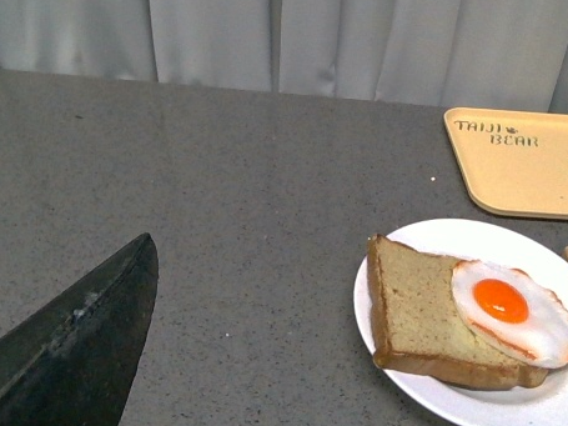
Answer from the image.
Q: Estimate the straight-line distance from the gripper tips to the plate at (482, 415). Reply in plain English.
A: It's 0.281 m.
